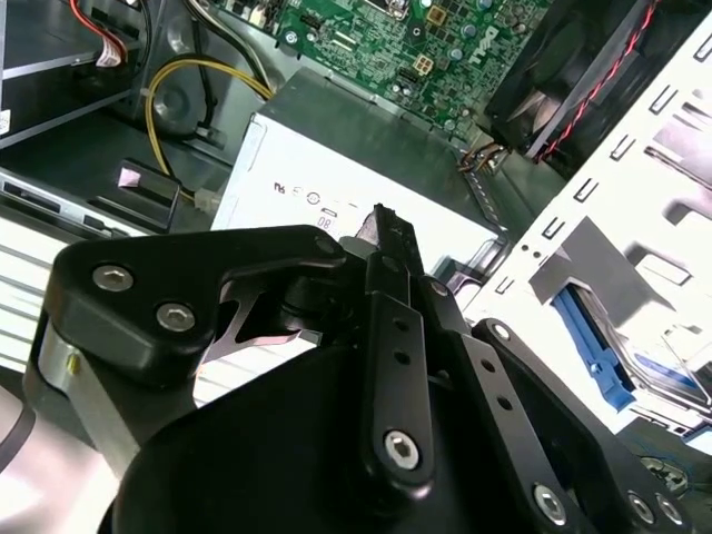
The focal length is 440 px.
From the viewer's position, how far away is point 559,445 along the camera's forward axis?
0.09m

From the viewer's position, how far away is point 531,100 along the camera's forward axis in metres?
0.23

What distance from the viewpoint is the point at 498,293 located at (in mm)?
228

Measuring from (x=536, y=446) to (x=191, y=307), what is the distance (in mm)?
63

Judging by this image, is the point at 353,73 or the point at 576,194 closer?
the point at 576,194

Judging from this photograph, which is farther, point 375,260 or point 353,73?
point 353,73

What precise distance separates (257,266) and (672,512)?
90 millimetres

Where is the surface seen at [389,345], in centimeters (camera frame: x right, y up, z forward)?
(0.7, -1.5, 8.3)

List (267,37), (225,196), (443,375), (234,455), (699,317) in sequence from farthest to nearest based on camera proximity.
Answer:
(699,317) > (267,37) > (225,196) > (443,375) > (234,455)

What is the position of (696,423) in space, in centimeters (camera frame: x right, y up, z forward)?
(23.4, -10.9, 29.8)

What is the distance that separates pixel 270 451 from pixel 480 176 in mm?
273

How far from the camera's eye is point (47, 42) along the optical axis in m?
0.24

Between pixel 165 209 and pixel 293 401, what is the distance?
18.3 centimetres

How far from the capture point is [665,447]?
1758 mm

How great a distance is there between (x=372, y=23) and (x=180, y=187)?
0.18 metres

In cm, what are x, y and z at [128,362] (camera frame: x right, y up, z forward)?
(-3.6, -1.6, 7.0)

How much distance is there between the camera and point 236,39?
0.31 meters

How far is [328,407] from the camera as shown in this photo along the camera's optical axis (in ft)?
0.25

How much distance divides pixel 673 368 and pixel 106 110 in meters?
0.47

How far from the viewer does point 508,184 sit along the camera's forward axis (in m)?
0.29

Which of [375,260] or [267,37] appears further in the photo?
[267,37]

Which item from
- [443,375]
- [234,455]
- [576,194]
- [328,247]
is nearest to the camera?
[234,455]

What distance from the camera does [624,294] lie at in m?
0.28
